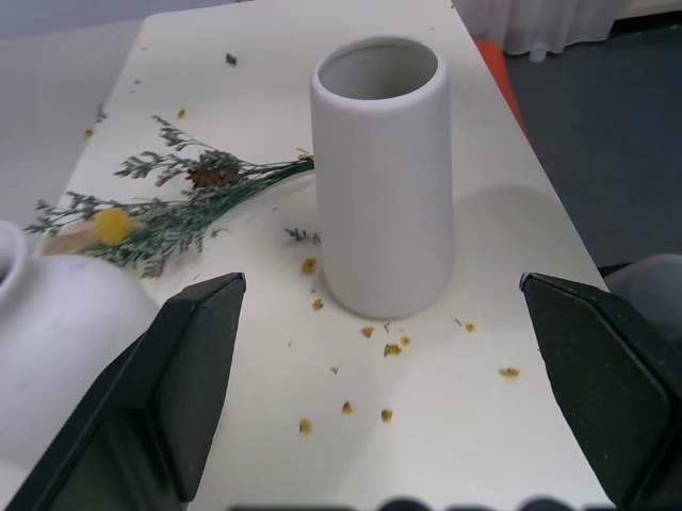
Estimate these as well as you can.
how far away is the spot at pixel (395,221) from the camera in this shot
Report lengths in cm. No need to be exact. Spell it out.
Twenty centimetres.
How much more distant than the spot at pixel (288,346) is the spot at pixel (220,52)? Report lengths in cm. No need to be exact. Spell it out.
Twenty-four centimetres.
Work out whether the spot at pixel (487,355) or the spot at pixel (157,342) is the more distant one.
The spot at pixel (487,355).
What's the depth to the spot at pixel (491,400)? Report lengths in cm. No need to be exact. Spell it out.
Twenty-one centimetres.
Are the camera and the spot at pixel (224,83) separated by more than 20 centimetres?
Yes.
